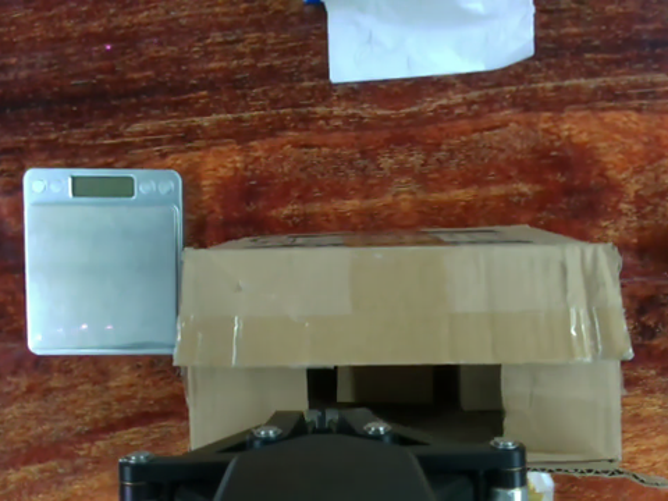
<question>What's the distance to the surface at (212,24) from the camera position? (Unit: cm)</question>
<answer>43.1</answer>
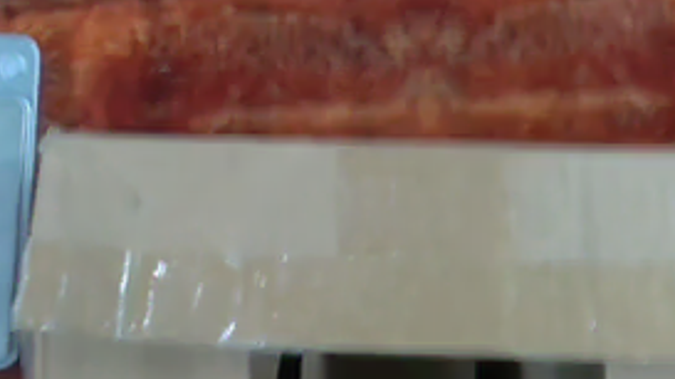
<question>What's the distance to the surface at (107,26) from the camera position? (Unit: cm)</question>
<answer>44.1</answer>
